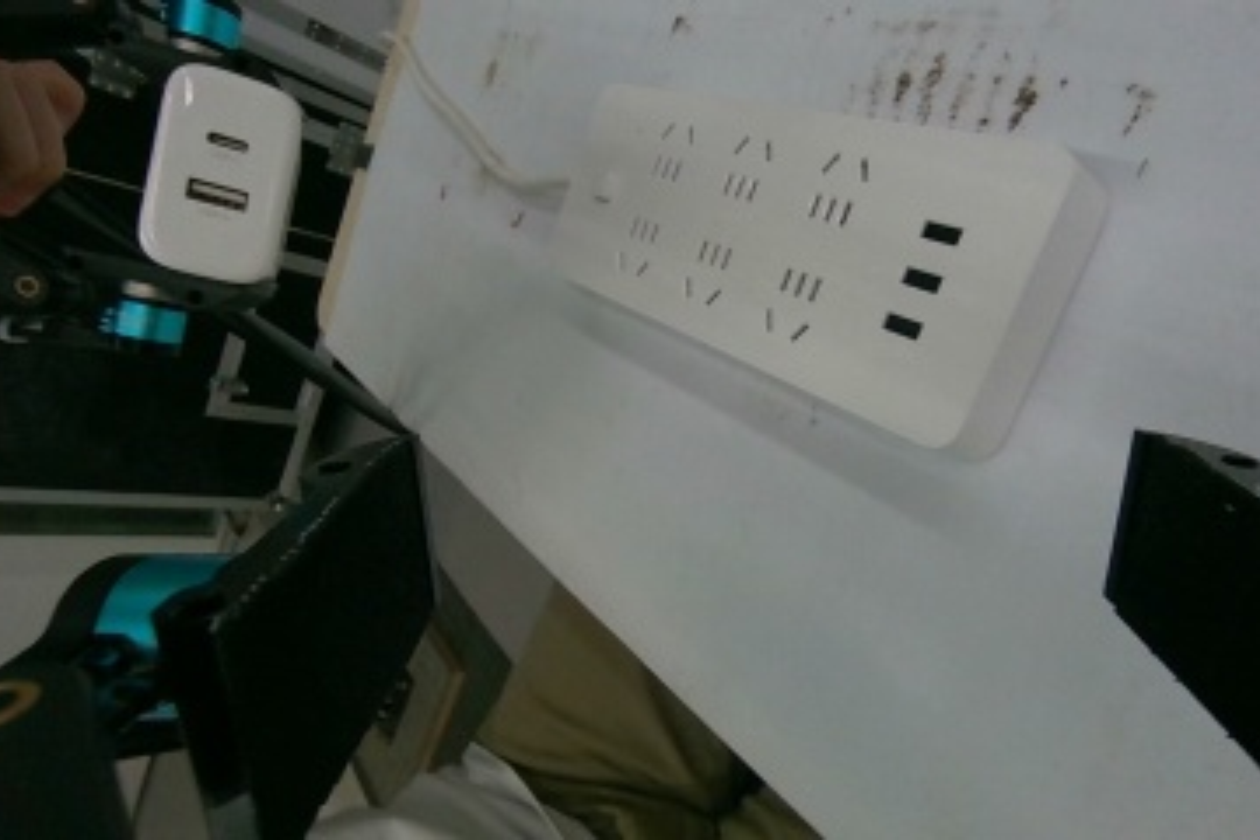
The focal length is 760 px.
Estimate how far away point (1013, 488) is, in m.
0.220
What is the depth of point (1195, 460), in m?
0.084
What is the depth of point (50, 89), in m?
0.229
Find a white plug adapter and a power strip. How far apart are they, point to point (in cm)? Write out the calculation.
White plug adapter: pixel (229, 141), depth ≈ 17.3 cm
Power strip: pixel (855, 250), depth ≈ 23.4 cm
Gap in the image plane ≈ 15.7 cm
Depth gap = 23.4 - 17.3 = 6.1 cm
Straight-line distance = sqrt(gap in the image plane^2 + depth gap^2) = sqrt(15.7^2 + 6.1^2) = 16.8 cm
